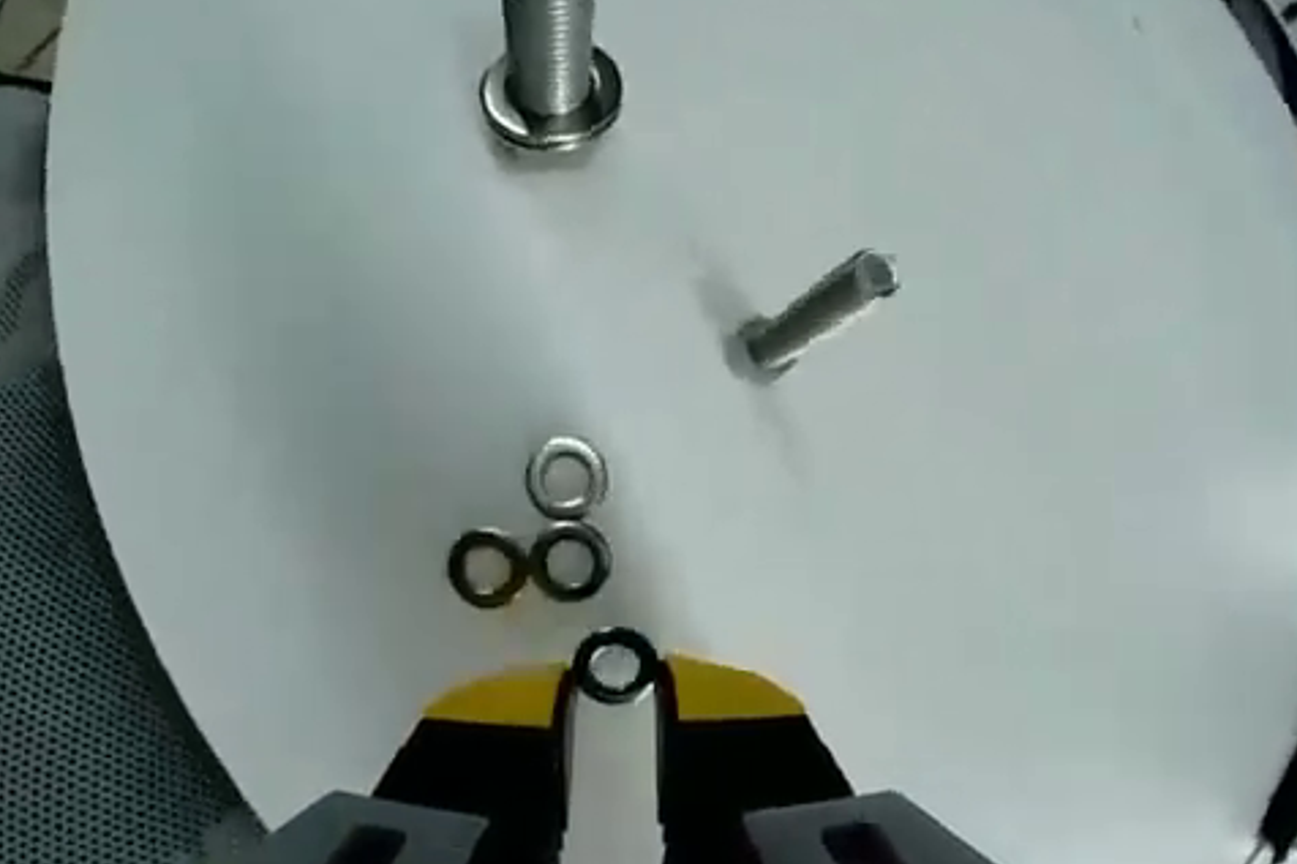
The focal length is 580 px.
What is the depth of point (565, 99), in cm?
12.6
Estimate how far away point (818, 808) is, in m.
0.057
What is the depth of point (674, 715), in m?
0.085
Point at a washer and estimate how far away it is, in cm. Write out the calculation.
Pixel: (562, 448)
Opposite edges: (566, 437), (566, 519)
Apparent size = 519 − 437 = 82 px
True size ≈ 2.0 cm
Depth = focal length × true size / apparent size = 580 × 2.0 / 82 = 14.1 cm
